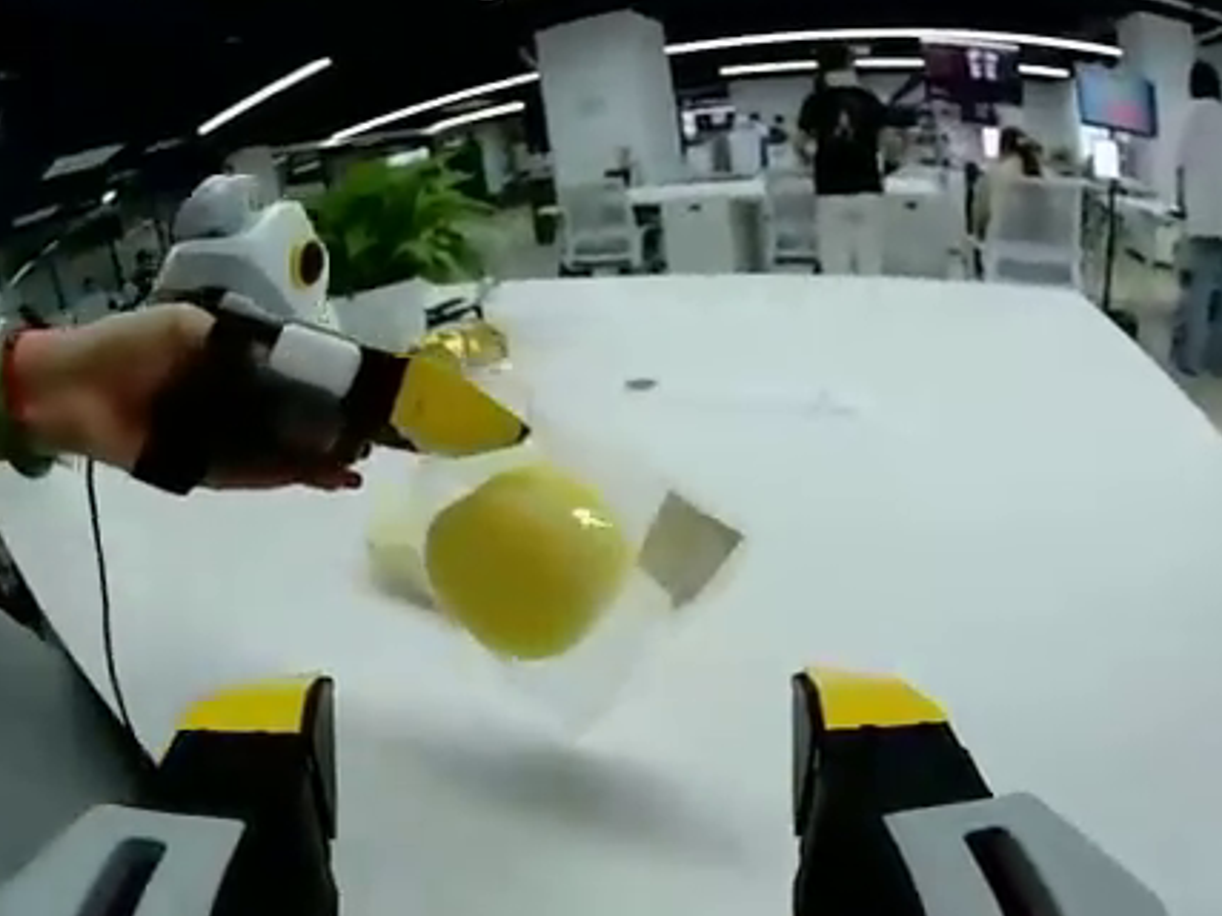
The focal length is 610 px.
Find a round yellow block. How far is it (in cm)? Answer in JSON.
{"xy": [530, 556], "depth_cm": 21.1}
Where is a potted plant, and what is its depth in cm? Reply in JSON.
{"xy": [396, 227], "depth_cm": 84.7}
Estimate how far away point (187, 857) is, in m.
0.046
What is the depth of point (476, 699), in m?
0.314
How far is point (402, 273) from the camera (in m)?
0.875
